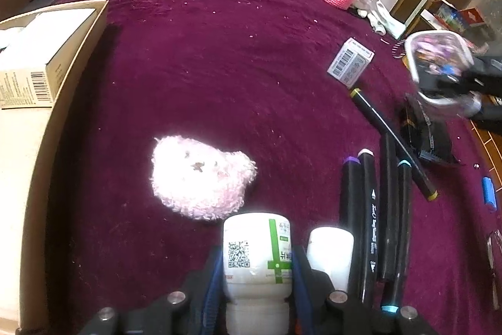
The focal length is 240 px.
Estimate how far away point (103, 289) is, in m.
0.101
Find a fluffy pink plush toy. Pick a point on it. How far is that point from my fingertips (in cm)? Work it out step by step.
Where the fingertips would meet: pixel (256, 251), depth ~ 13.1 cm
Fluffy pink plush toy: pixel (199, 181), depth ~ 11.6 cm
Ahead = object depth - fingertip depth = 11.6 - 13.1 = -1.5 cm
Right of the fingertips ~ -2.9 cm
Down from the fingertips ~ -3.9 cm
Distance = sqrt(ahead**2 + right**2 + down**2) = sqrt((-1.5)**2 + (-2.9)**2 + (-3.9)**2) = 5.1 cm
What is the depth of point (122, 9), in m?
0.209
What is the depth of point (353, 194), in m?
0.164
